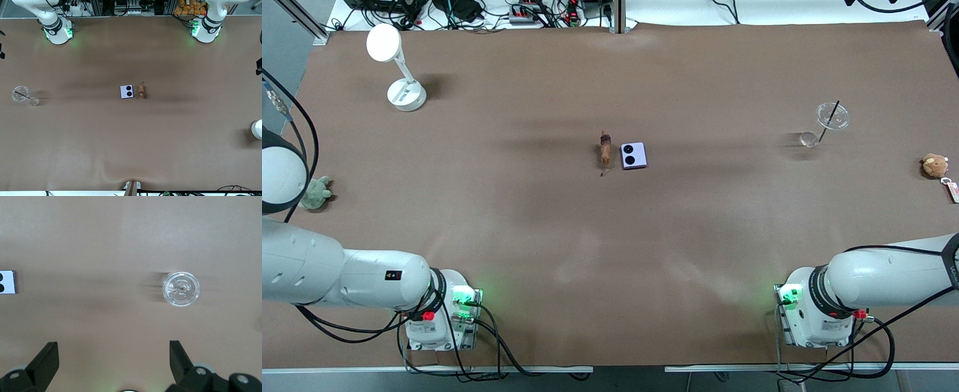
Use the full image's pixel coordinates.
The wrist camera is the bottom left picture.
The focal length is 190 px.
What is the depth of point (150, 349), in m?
0.696
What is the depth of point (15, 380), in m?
0.099
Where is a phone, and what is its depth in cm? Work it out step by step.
Location: (5, 282)
Edge pixels: (4, 270), (5, 294)
Span in the image = sqrt((5 - 4)^2 + (294 - 270)^2) = 24 px
True span ≈ 8.5 cm
Distance = focal length * true span / span in the image = 190 * 8.5 / 24 = 67.3 cm
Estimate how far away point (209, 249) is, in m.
0.631
